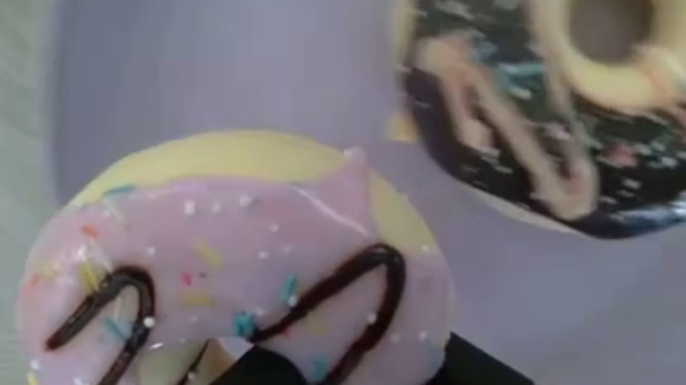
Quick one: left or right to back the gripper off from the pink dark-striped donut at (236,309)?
right

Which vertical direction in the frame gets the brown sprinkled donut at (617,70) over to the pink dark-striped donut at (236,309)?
down

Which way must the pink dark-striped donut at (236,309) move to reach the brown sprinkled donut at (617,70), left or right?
right

